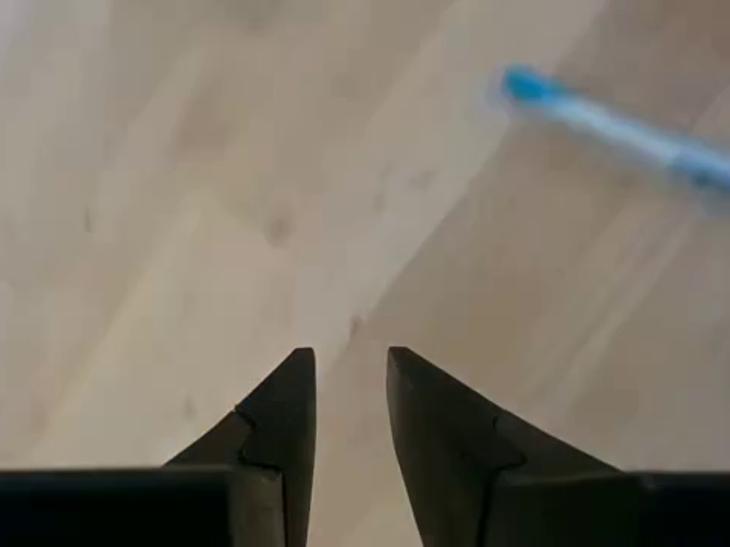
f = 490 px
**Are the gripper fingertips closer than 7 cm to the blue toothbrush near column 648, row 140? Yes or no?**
No

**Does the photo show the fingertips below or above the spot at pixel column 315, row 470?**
Above

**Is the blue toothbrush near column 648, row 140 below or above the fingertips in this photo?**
Above

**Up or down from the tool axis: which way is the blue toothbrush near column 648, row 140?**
Up

